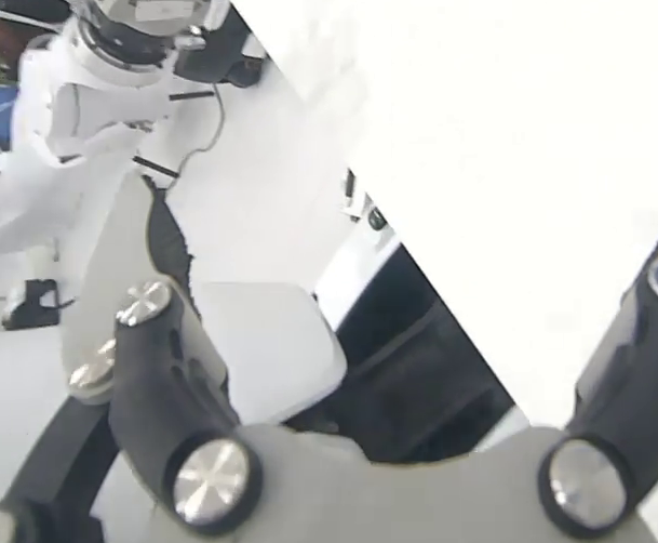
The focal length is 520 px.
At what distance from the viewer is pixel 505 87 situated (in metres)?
0.284

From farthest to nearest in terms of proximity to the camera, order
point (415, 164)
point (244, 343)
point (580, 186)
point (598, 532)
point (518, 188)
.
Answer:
1. point (244, 343)
2. point (415, 164)
3. point (518, 188)
4. point (580, 186)
5. point (598, 532)

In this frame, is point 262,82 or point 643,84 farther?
point 262,82

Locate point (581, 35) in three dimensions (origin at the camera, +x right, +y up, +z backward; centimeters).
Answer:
(14.7, 13.4, -23.9)

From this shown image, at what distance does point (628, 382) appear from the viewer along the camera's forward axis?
0.214ft

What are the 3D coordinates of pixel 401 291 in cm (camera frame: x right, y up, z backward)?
(13.7, -2.6, -87.3)

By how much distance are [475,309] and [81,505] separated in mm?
256

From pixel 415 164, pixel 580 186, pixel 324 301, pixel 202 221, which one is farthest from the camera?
pixel 202 221

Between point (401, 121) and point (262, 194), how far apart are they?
169.5 centimetres

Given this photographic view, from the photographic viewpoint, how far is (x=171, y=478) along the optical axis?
74 mm

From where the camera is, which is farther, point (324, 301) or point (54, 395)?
point (324, 301)

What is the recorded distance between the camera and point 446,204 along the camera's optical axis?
32.7cm

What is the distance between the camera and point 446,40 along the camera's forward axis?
0.323 metres

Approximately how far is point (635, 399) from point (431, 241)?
28.0 centimetres

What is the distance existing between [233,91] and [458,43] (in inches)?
82.52

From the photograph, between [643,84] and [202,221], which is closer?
[643,84]

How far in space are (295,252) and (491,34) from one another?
1.542 metres

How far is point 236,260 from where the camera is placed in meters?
2.214

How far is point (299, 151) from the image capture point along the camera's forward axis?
1.781 metres

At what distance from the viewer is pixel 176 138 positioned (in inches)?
112.23

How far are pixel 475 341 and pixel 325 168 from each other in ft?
4.574

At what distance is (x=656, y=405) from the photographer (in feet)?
0.205

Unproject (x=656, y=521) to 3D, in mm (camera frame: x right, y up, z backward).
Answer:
(151, -112, -231)
